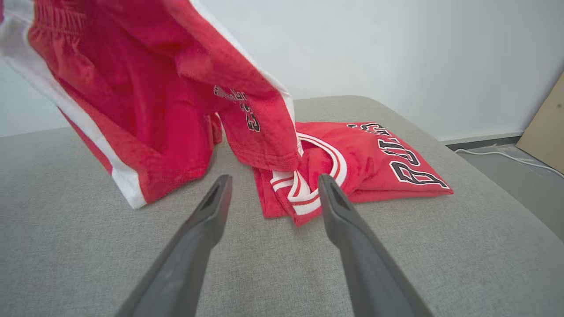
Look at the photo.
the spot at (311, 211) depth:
18.5 cm.
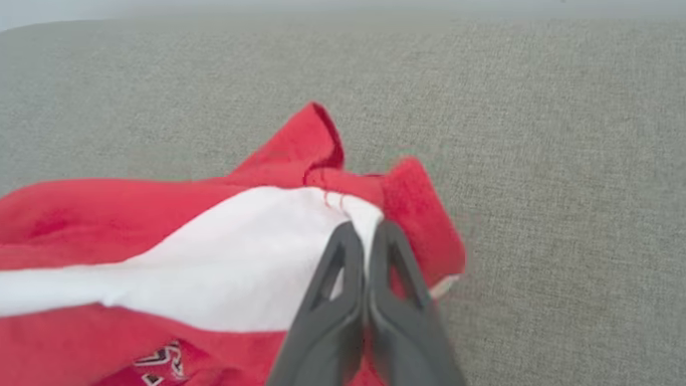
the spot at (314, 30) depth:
33.0 cm.
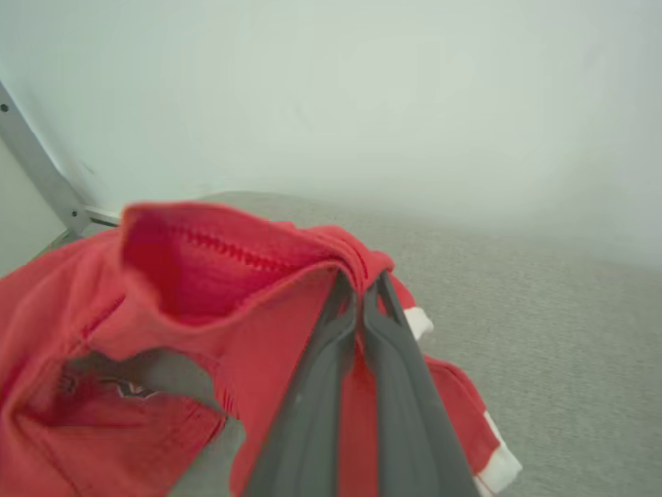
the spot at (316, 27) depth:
34.5 cm.
